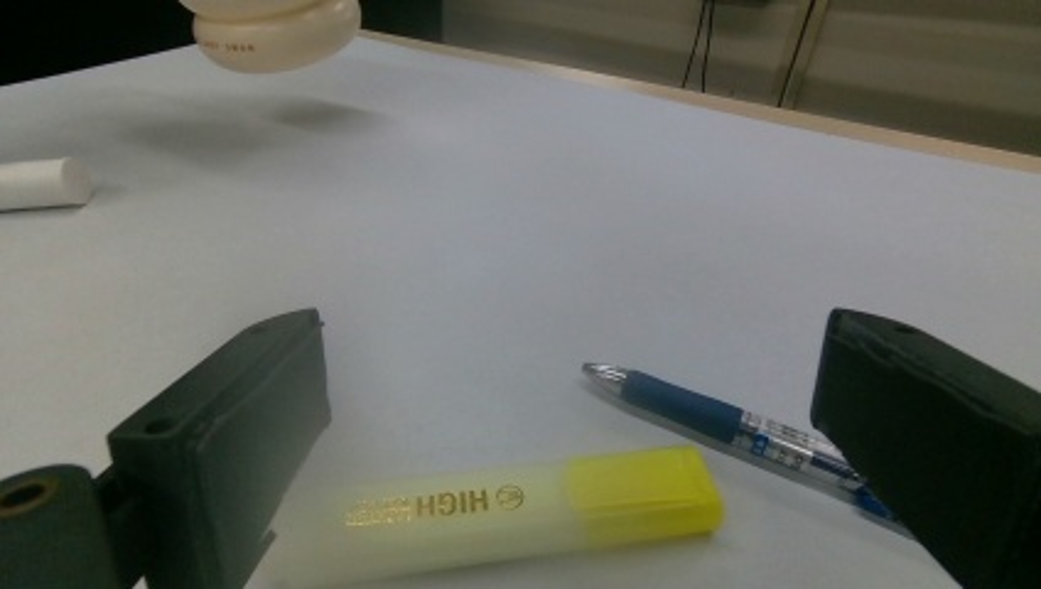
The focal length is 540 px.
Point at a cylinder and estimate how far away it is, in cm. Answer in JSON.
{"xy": [42, 182], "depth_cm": 27.1}
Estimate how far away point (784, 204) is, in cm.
29.7
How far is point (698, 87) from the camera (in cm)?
145.6
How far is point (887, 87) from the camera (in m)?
1.271
